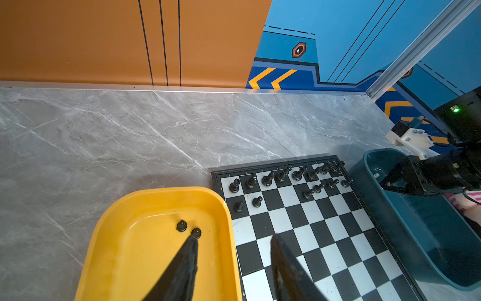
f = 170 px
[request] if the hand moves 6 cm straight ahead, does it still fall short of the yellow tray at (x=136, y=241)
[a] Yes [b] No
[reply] a
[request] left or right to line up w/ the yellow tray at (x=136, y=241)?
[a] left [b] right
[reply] a
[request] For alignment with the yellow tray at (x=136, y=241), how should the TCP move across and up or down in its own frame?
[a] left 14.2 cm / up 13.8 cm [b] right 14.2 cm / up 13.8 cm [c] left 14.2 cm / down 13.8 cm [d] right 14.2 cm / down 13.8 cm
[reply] c
